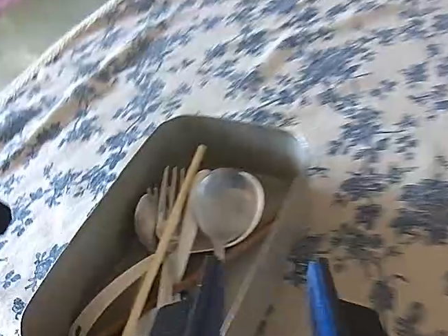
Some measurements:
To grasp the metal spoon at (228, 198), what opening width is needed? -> approximately 5.0 centimetres
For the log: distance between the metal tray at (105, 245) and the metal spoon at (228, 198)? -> approximately 9.3 centimetres
